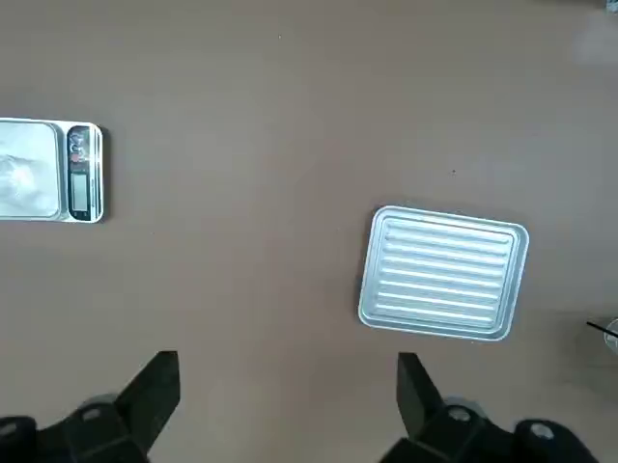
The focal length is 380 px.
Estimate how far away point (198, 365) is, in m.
0.620
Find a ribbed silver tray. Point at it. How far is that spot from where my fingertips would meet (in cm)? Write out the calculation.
Where the fingertips would meet: pixel (290, 358), depth ≈ 15.6 cm
Ribbed silver tray: pixel (442, 277), depth ≈ 61.2 cm
Ahead = object depth − fingertip depth = 61.2 − 15.6 = 45.6 cm
Right of the fingertips ≈ 22.4 cm
Down from the fingertips ≈ 1.6 cm
Distance = √(ahead² + right² + down²) = √(45.6² + 22.4² + 1.6²) = 50.8 cm
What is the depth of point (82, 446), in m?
0.081
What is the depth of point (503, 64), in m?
0.574
